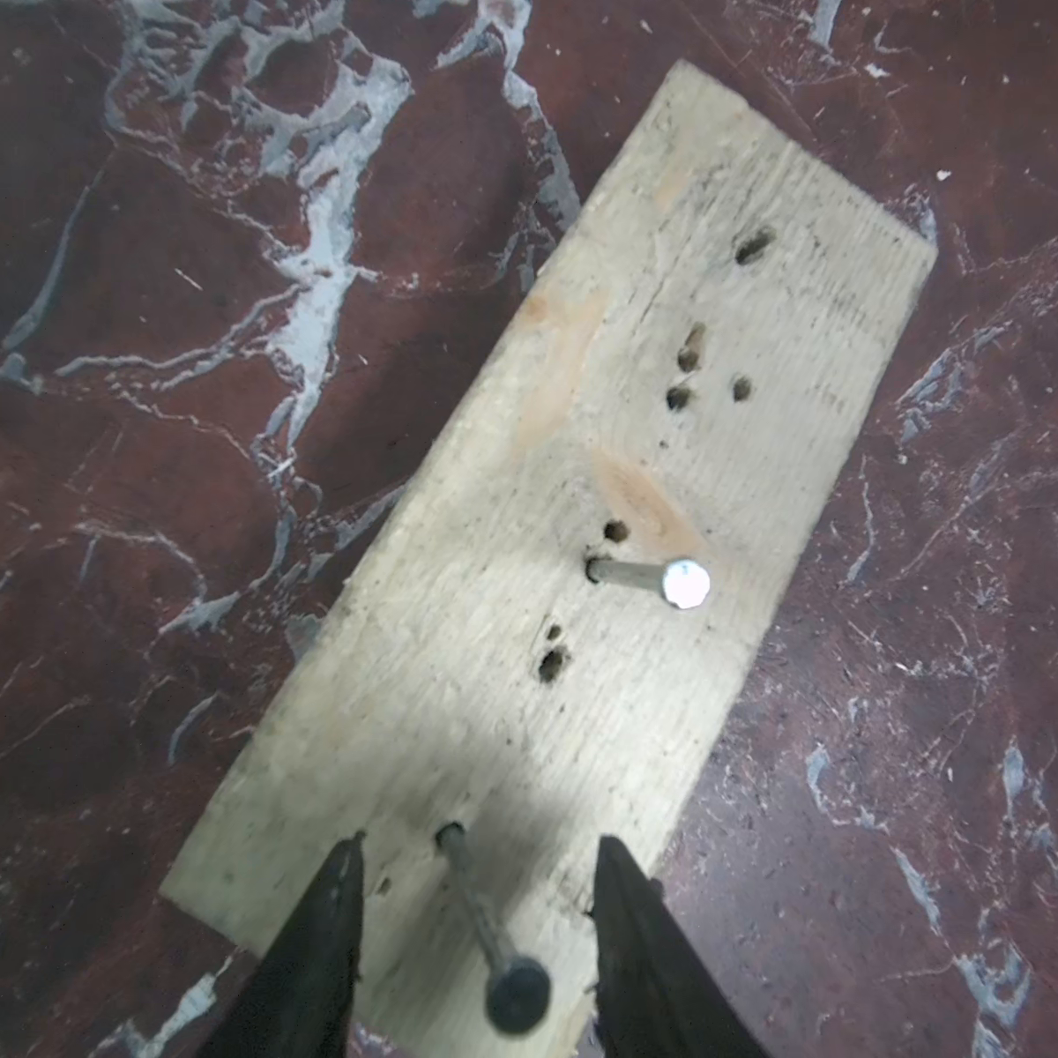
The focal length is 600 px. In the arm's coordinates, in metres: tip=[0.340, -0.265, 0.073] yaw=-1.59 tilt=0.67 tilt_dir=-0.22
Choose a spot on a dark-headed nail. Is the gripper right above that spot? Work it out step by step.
Dark-headed nail: at (517, 995)
Going straight down, the gripper lands at: (477, 862)
Error right in the image ~ 0.000 m
Error up in the image ~ -0.004 m
Image right, in the arm's axes = (cos(yaw), sin(yaw)) = (cos(-1.59), sin(-1.59)) = (-0.019, -1.000)
Image up, in the arm's axes = (-sin(yaw), cos(yaw)) = (1.000, -0.019)
Move = error right * image right + error up * image up = 0.000 * (-0.019, -1.000) + (-0.004) * (1.000, -0.019) = (-0.004, 0.000) m
New position = tip + move = (0.340, -0.265) + (-0.004, 0.000) = (0.336, -0.265) m
Length of the move = sqrt((-0.004)**2 + 0.000**2) = 0.004 m
Lined up (within 0.02 m)? 0.004 < 0.02, so yes
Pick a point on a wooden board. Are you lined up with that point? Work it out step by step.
Wooden board: at (457, 639)
Going straight down, the gripper lands at: (477, 862)
Error right in the image ~ -0.002 m
Error up in the image ~ 0.033 m
Image right, in the arm's axes = (cos(yaw), sin(yaw)) = (cos(-1.59), sin(-1.59)) = (-0.019, -1.000)
Image up, in the arm's axes = (-sin(yaw), cos(yaw)) = (1.000, -0.019)
Move = error right * image right + error up * image up = -0.002 * (-0.019, -1.000) + 0.033 * (1.000, -0.019) = (0.033, 0.001) m
New position = tip + move = (0.340, -0.265) + (0.033, 0.001) = (0.373, -0.264) m
Length of the move = sqrt(0.033**2 + 0.001**2) = 0.033 m
Lined up (within 0.02 m)? 0.033 >= 0.02, so no
